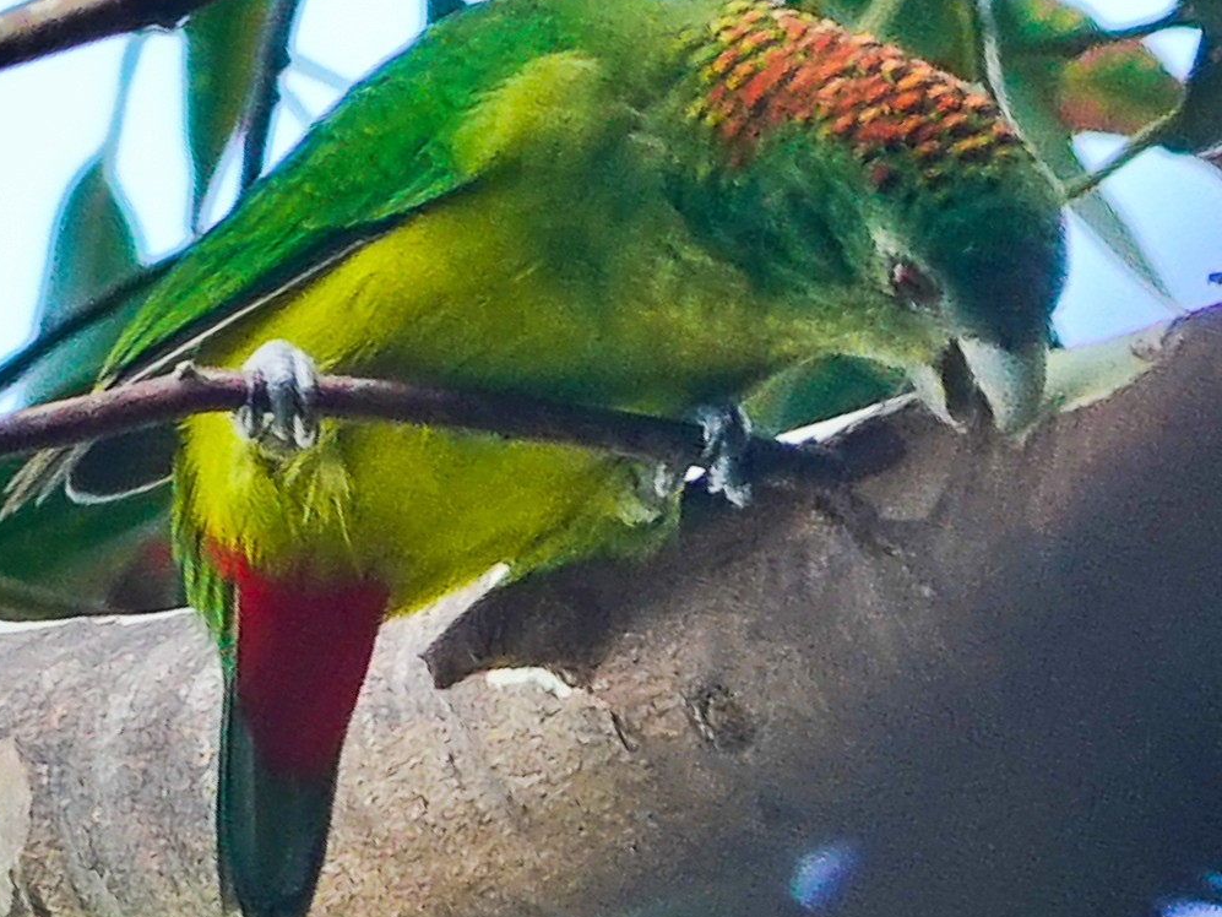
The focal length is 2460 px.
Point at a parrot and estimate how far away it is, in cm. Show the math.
Location: (541, 291)
Opposite edges: (188, 570), (938, 70)
Size in the image = sqrt((938 - 188)^2 + (570 - 70)^2) = 901 px
Physical size ≈ 9.5 cm
Distance = focal length * physical size / size in the image = 2460 * 9.5 / 901 = 25.9 cm
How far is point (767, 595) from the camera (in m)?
0.244
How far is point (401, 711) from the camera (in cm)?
26.2
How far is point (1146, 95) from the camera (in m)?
0.253
